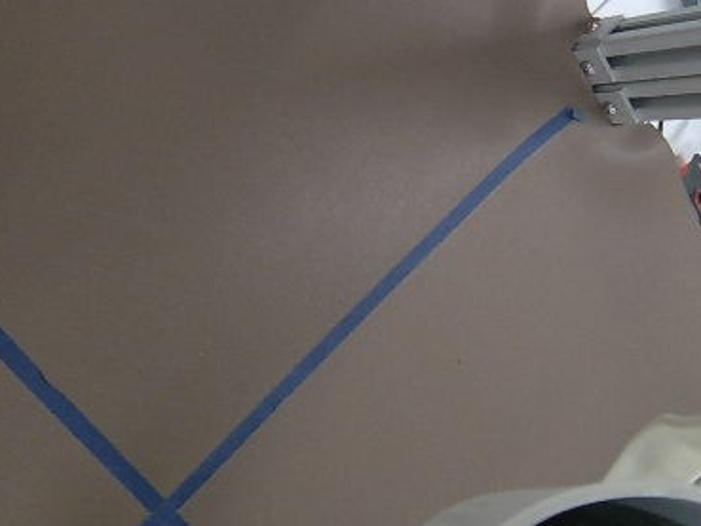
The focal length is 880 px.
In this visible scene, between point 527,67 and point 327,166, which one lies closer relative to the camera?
point 327,166

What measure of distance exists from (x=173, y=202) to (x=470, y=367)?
0.715 ft

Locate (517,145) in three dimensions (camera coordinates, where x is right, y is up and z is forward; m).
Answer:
(0.105, 0.074, 0.555)

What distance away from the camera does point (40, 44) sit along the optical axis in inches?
16.27

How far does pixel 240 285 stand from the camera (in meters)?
0.474

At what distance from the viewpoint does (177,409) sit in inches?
18.24

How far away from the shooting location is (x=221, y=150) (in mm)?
461

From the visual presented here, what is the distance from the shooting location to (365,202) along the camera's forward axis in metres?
0.507

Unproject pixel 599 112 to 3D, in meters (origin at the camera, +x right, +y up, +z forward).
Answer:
(0.164, 0.099, 0.583)

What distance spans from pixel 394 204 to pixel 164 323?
0.151m

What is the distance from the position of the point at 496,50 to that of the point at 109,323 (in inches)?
11.12

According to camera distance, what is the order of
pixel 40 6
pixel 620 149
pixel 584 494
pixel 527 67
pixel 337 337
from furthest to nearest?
pixel 620 149
pixel 527 67
pixel 337 337
pixel 40 6
pixel 584 494

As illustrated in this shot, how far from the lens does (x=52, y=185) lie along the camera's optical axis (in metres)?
0.422

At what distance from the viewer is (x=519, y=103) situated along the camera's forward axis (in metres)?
0.552

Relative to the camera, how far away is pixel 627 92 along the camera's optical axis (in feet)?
1.827

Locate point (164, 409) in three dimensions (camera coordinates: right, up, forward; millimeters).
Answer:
(-97, -76, 460)

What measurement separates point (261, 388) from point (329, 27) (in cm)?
20.2

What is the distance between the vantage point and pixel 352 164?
50.0cm

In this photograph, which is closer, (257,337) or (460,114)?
(257,337)

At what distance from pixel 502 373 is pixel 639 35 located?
0.223 m

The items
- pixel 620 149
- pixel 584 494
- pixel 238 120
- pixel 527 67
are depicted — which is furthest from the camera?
pixel 620 149

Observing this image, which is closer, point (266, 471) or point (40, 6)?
point (40, 6)
